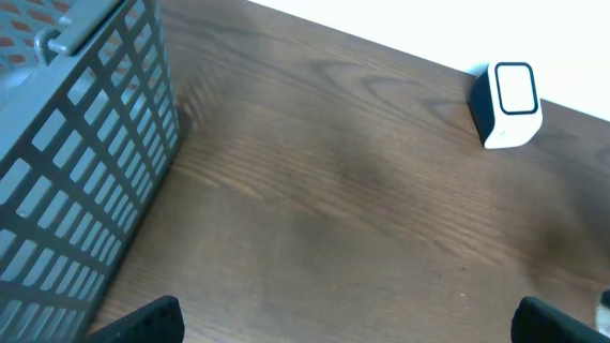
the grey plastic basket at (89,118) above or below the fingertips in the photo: above
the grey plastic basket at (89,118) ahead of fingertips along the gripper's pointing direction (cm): 16.6
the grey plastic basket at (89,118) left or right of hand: left
